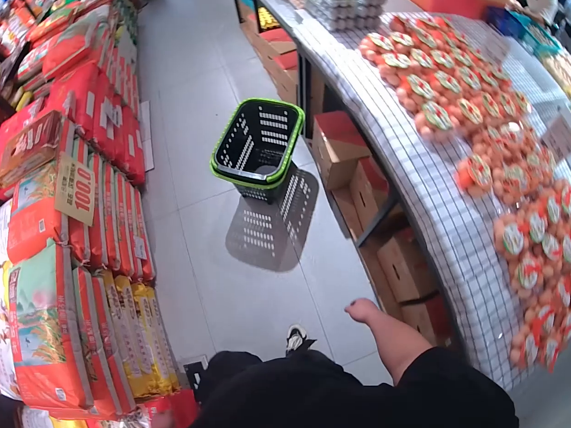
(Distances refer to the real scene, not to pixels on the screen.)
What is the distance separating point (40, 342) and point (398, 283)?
61.63 inches

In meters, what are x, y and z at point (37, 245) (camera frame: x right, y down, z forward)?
(-0.943, 0.118, 0.758)

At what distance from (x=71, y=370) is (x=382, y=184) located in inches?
57.38

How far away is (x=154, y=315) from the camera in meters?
1.43

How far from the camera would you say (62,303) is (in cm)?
70.2

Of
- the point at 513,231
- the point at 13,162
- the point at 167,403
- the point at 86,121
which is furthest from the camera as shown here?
the point at 86,121

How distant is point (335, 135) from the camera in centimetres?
136.8

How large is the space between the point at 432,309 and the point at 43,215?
1.64 m

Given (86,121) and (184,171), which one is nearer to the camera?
(86,121)

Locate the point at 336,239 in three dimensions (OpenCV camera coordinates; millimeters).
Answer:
(298, 150, 1635)

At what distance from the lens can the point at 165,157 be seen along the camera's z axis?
194.6cm

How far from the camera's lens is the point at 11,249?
0.73m

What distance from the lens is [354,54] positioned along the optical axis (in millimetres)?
976

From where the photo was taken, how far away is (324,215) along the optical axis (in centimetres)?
171.2

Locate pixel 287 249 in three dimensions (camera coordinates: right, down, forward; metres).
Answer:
(0.013, 0.210, 1.646)

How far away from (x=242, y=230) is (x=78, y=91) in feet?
4.22

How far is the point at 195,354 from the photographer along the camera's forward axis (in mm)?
1423

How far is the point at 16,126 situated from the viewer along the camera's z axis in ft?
3.68

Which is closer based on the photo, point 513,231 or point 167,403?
point 513,231

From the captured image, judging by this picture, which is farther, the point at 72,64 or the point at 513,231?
the point at 72,64

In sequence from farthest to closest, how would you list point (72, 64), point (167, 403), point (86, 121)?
1. point (72, 64)
2. point (86, 121)
3. point (167, 403)

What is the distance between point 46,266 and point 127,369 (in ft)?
1.94

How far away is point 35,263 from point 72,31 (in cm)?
177.6
